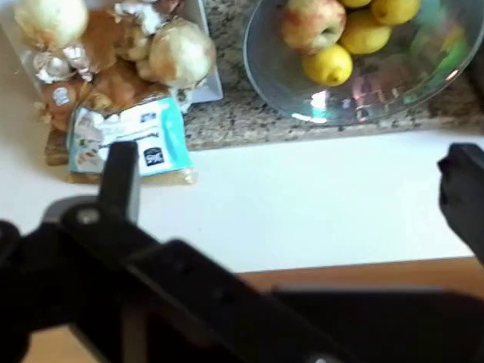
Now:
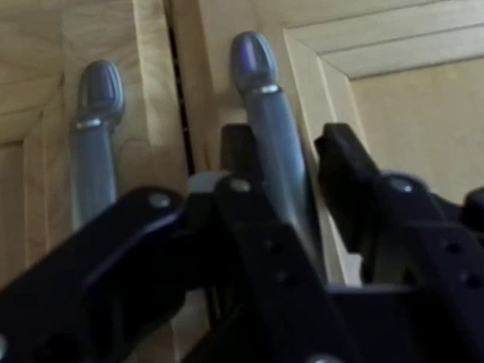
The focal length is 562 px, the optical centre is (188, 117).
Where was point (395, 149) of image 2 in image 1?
out of view
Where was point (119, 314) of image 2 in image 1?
on the gripper
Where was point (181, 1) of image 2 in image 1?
hidden
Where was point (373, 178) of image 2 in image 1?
on the gripper
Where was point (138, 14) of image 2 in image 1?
hidden
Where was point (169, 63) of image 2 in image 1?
hidden
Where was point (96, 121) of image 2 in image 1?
out of view
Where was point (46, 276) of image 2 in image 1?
on the gripper
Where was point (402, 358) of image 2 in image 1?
on the gripper
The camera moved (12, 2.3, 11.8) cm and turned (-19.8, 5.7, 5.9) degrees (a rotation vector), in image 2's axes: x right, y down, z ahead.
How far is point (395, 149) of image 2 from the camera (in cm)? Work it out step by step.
In image 1: out of view, so can't triangulate
Estimated depth ≈ 18.6 cm
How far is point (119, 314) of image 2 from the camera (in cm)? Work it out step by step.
In image 1: it moves with the camera, so can't triangulate
Estimated depth ≈ 10.5 cm
